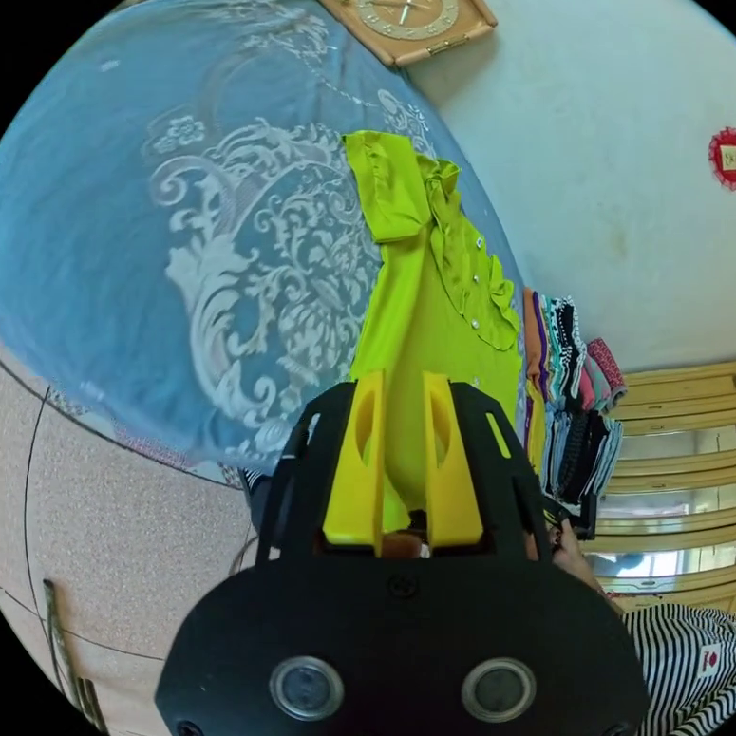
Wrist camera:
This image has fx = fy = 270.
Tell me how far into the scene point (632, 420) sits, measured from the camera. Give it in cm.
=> 146.3 centimetres
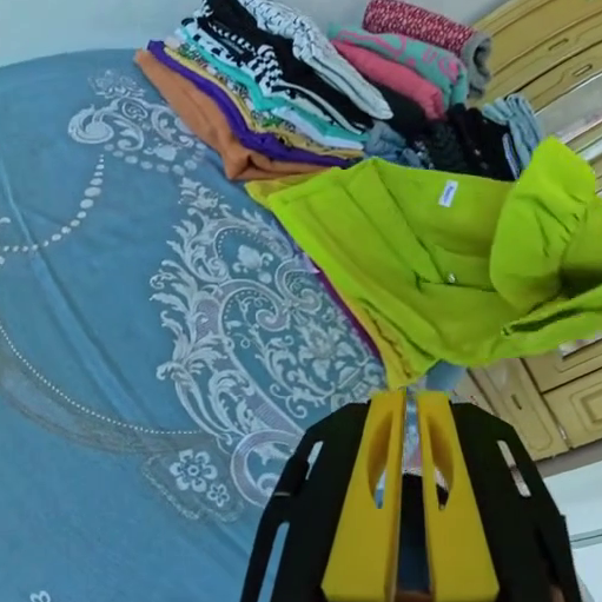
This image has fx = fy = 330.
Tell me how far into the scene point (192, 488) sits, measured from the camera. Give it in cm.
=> 30.4 centimetres
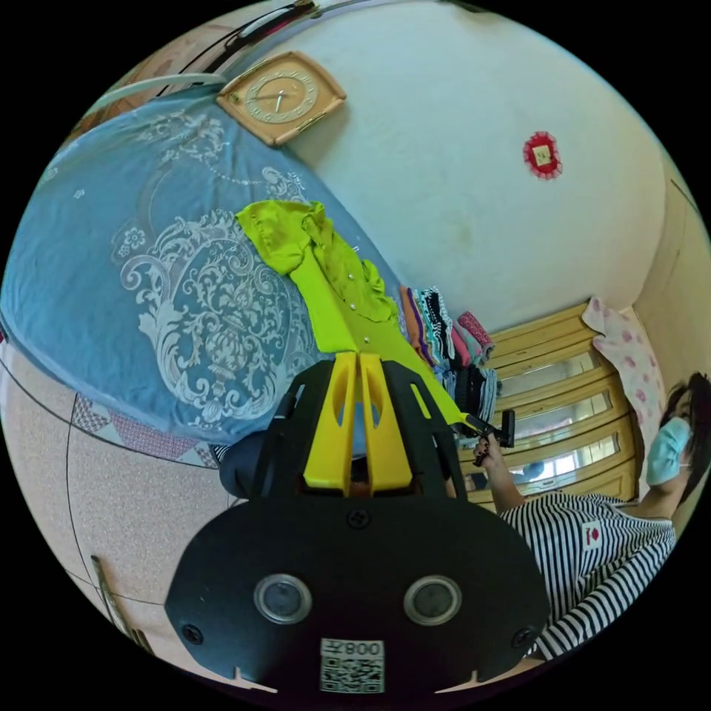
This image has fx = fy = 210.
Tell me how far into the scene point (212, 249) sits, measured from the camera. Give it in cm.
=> 35.7 centimetres
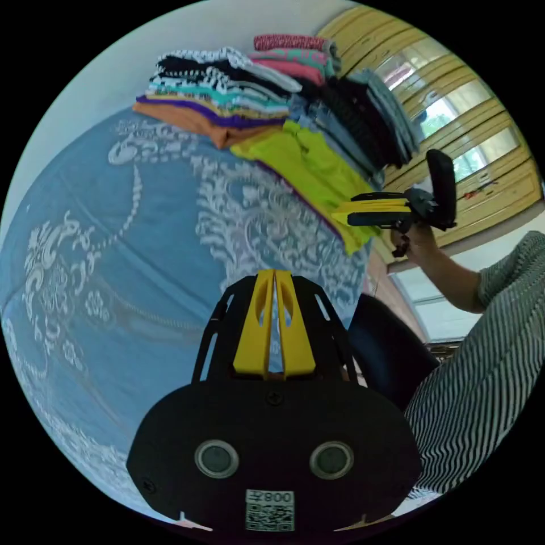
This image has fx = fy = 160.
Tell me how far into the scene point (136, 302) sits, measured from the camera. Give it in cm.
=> 20.5 centimetres
